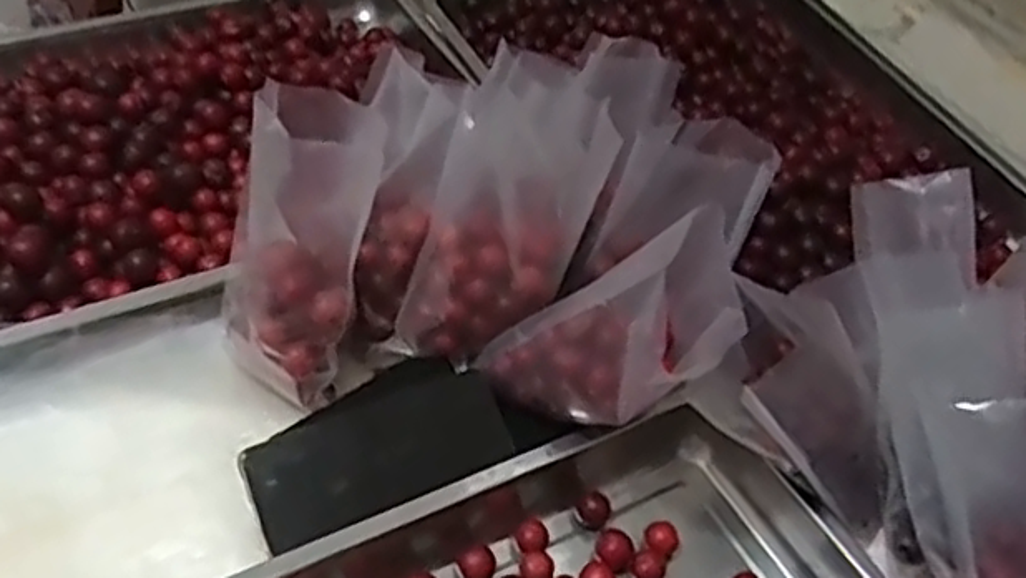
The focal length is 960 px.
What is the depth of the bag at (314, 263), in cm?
63.1
